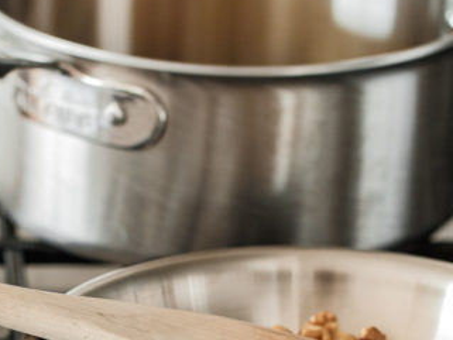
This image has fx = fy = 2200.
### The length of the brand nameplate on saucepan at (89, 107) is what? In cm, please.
6.6

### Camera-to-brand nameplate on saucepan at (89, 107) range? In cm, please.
93.3

